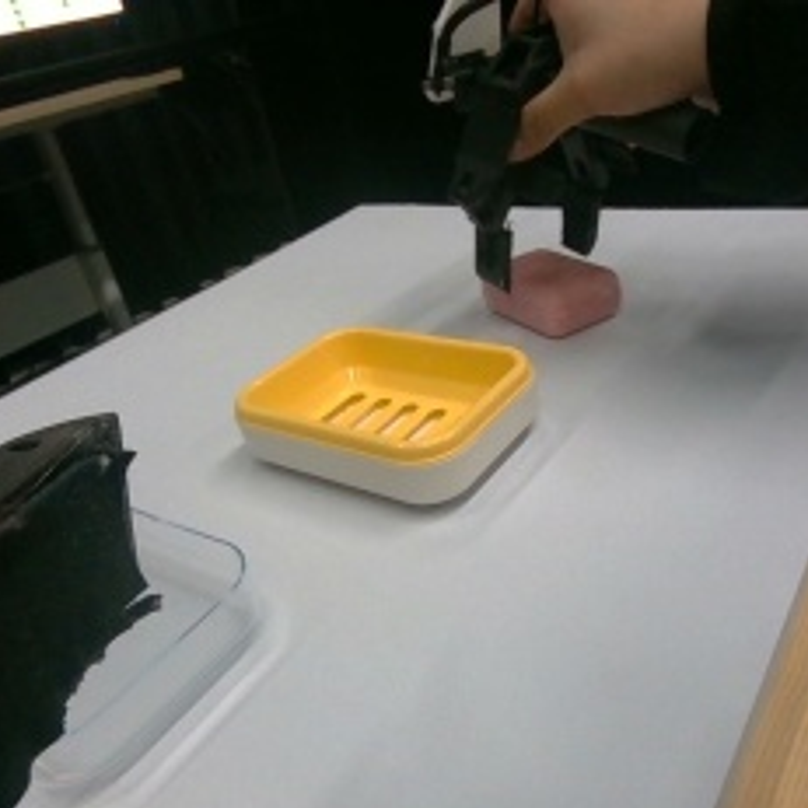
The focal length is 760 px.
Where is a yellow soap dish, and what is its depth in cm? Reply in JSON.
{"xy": [390, 410], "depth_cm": 38.9}
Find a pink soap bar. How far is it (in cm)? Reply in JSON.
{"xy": [561, 299], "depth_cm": 43.2}
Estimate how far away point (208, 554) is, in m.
0.317
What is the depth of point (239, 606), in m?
0.296
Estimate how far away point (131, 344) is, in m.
0.568
